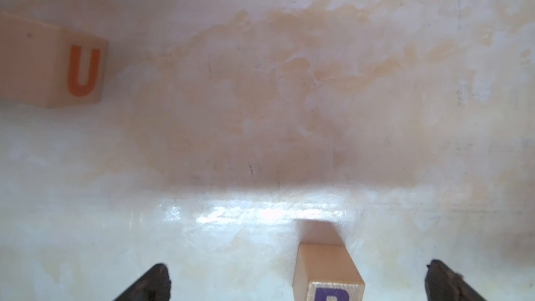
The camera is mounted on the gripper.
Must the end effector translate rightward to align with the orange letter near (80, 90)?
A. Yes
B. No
B
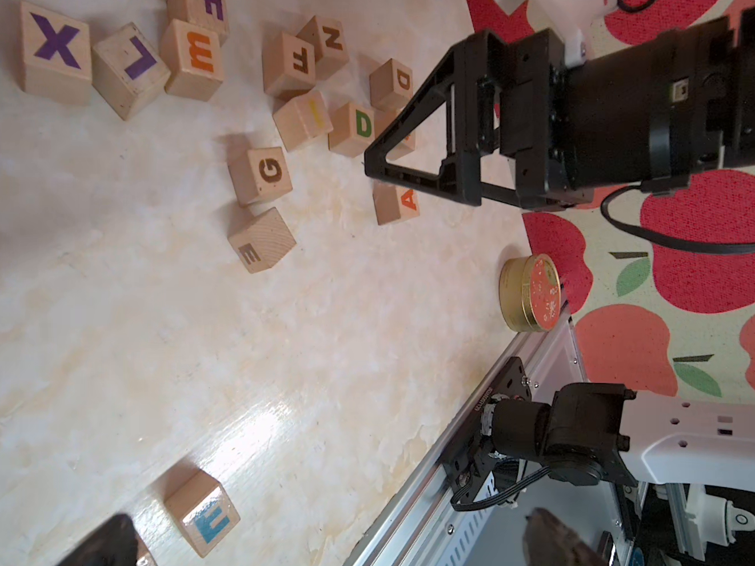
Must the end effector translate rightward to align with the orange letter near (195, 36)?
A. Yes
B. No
B
